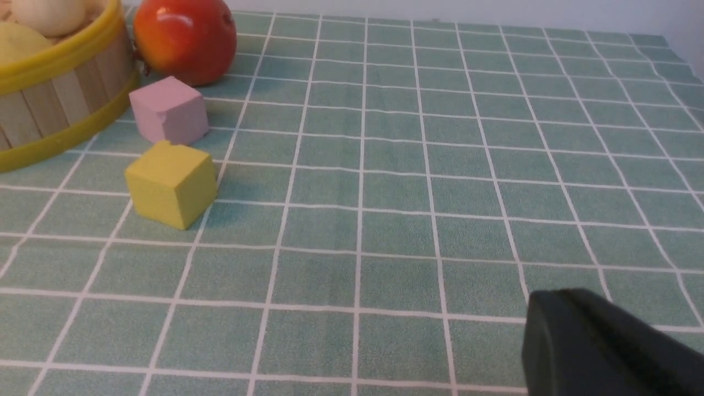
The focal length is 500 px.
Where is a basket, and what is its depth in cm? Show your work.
Position in the image: (55, 93)
Opposite edges: (38, 53), (91, 136)
Apparent size = sqrt((91 - 38)**2 + (136 - 53)**2) = 98 px
True size ~ 7.3 cm
Depth = focal length * true size / apparent size = 500 * 7.3 / 98 = 37.2 cm
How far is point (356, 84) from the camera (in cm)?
46.3
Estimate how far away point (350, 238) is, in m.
0.322
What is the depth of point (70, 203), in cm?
33.0
